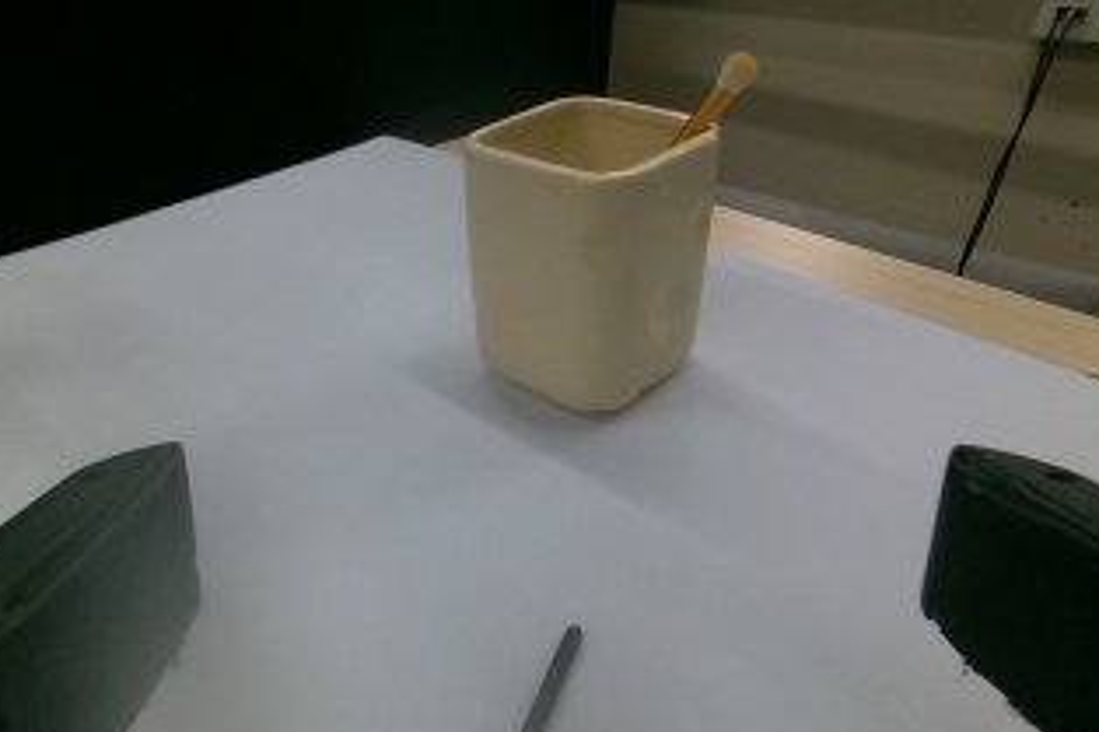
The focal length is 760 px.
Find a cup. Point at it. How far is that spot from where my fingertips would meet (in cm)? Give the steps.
Where the fingertips would meet: pixel (549, 476), depth ≈ 11.2 cm
Cup: pixel (589, 197), depth ≈ 26.5 cm
Ahead = object depth - fingertip depth = 26.5 - 11.2 = 15.3 cm
Right of the fingertips ≈ 2.7 cm
Down from the fingertips ≈ -8.6 cm
Total distance = √(ahead² + right² + down²) = √(15.3² + 2.7² + (-8.6)²) = 17.8 cm
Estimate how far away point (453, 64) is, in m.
1.03
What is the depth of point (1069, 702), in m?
0.07
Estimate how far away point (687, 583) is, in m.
0.26
